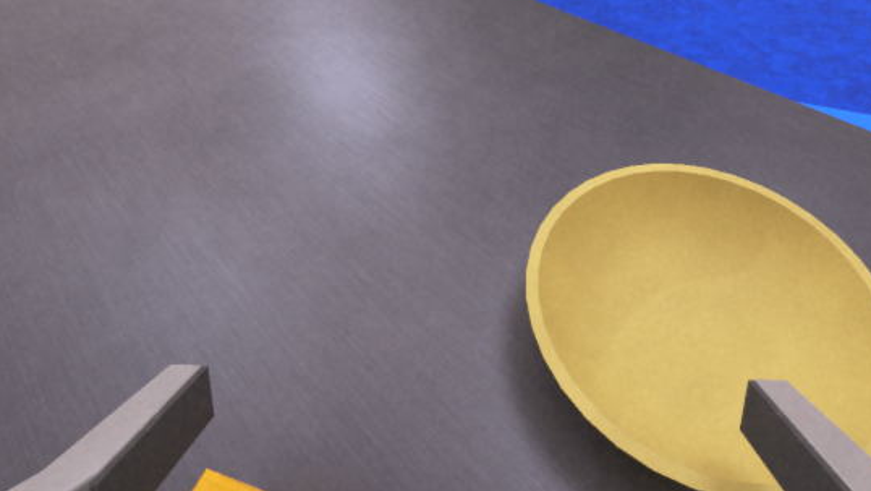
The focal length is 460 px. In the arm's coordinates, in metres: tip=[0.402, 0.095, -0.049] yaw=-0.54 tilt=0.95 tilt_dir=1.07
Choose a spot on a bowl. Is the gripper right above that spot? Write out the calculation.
Bowl: at (709, 320)
Spot straight below the gripper: (482, 442)
Gap right in the picture ≈ 0.062 m
Gap up in the picture ≈ 0.030 m
Picture right, in the arm's axes = (cos(yaw), sin(yaw)) = (cos(-0.54), sin(-0.54)) = (0.858, -0.514)
Picture up, in the arm's axes = (-sin(yaw), cos(yaw)) = (0.514, 0.858)
Move = gap right × picture right + gap up × picture up = 0.062 × (0.858, -0.514) + 0.030 × (0.514, 0.858) = (0.069, -0.006) m
Goal = tip + move = (0.402, 0.095) + (0.069, -0.006) = (0.471, 0.089) m
Length of the move = √(0.069² + (-0.006)²) = 0.069 m
Lined up (within 0.02 m)? 0.069 ≥ 0.02, so no
